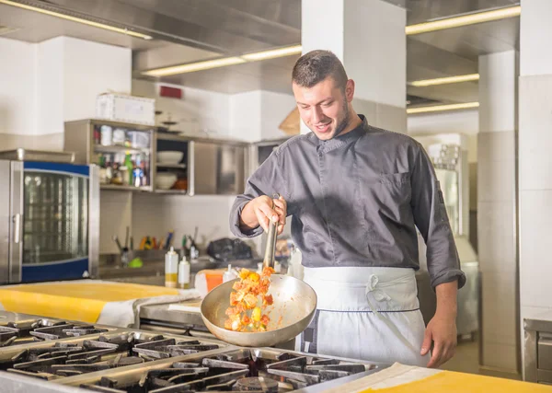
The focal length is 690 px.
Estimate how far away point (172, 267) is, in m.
4.05
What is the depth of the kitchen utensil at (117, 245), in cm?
657.4
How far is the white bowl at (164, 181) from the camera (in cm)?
697.1
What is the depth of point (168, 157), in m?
7.00
